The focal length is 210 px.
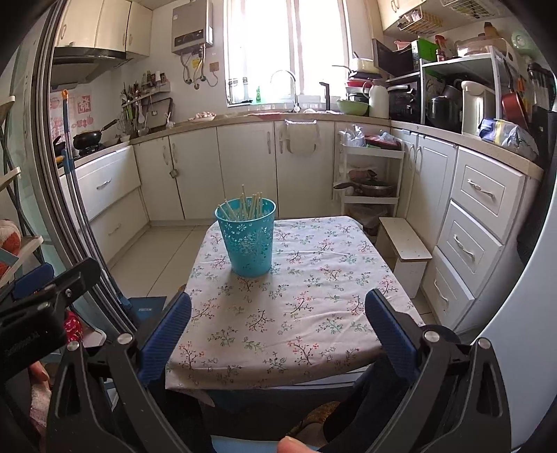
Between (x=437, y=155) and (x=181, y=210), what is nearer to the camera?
(x=437, y=155)

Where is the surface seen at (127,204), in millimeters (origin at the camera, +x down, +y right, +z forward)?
(-213, -1119, 1281)

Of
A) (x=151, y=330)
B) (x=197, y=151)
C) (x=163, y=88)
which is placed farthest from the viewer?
(x=163, y=88)

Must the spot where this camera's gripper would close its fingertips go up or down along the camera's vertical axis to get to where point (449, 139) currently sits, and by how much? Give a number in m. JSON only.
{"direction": "up", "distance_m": 0.404}

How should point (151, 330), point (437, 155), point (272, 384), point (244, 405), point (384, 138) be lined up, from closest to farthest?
1. point (151, 330)
2. point (272, 384)
3. point (244, 405)
4. point (437, 155)
5. point (384, 138)

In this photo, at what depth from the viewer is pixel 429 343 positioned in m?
0.058

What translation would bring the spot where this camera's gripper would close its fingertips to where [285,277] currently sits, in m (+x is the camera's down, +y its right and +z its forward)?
(0.067, 0.014, 0.368)

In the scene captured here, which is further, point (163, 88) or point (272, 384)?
point (163, 88)

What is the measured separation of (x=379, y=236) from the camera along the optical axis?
1062 millimetres

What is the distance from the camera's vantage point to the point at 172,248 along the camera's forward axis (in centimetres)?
135.3

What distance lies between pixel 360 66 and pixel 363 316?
1633 mm

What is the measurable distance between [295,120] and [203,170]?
26.94 inches

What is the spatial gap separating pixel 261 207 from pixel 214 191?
1031 mm

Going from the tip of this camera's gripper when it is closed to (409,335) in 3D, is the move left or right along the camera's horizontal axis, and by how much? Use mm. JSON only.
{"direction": "right", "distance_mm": 51}

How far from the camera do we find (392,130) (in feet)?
3.555

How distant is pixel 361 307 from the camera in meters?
0.393

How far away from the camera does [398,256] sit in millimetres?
799

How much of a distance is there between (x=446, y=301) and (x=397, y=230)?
443 millimetres

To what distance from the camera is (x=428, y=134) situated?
72.3 centimetres

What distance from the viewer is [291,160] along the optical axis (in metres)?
1.285

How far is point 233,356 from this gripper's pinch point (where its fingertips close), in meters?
0.265

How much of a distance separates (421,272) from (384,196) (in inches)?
19.01

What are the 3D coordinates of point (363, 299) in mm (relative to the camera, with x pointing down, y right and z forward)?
(139, 177, 411)

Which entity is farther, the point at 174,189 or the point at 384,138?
the point at 174,189

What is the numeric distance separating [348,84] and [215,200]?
4.231ft

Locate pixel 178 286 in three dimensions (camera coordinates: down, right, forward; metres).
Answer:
(0.290, -0.547, 1.050)

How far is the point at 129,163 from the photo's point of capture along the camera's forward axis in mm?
1226
